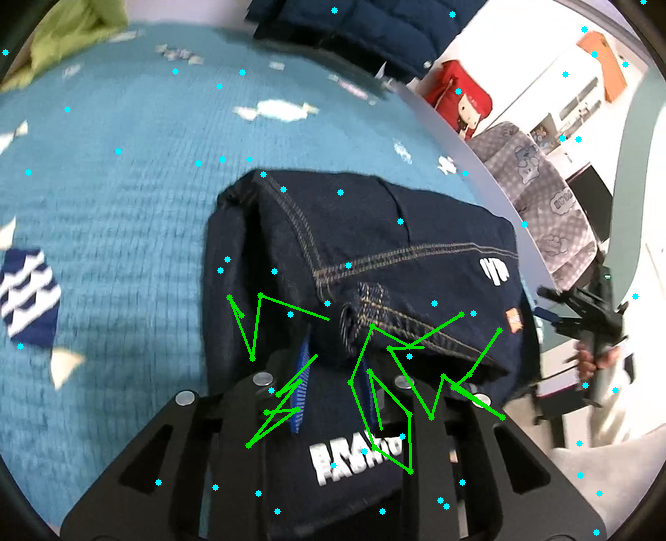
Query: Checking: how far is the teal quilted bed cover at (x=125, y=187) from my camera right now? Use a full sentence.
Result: The distance from the camera to the teal quilted bed cover at (x=125, y=187) comes out to 6.4 inches.
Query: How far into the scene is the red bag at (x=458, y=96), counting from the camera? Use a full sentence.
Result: The depth of the red bag at (x=458, y=96) is 36.6 inches.
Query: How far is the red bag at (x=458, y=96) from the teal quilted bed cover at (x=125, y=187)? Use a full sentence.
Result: Going straight from the red bag at (x=458, y=96) to the teal quilted bed cover at (x=125, y=187) covers 53.2 inches.
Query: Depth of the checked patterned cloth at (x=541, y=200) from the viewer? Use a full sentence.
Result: The distance between the lens and the checked patterned cloth at (x=541, y=200) is 20.3 inches.
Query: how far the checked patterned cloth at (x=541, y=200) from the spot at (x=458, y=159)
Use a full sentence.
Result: The segment joining the checked patterned cloth at (x=541, y=200) and the spot at (x=458, y=159) has a length of 11.8 inches.
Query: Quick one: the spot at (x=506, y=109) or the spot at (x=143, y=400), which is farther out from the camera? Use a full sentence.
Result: Of the spot at (x=143, y=400) and the spot at (x=506, y=109), the one with the larger depth is the spot at (x=506, y=109).
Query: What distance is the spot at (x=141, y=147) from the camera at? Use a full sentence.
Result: The distance from the camera to the spot at (x=141, y=147) comes out to 7.5 inches.
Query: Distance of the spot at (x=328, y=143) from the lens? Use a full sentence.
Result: The z-distance from the camera to the spot at (x=328, y=143) is 14.4 inches.
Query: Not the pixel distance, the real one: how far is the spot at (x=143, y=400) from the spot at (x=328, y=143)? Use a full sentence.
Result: Measured in 3D, the distance from the spot at (x=143, y=400) to the spot at (x=328, y=143) is 15.4 inches.
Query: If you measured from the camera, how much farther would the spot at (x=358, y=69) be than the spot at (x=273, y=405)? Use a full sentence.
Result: The depth of the spot at (x=358, y=69) minus the depth of the spot at (x=273, y=405) comes out to 31.8 inches.
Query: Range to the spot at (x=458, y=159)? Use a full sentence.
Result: Measured from the camera, the spot at (x=458, y=159) is 27.4 inches away.
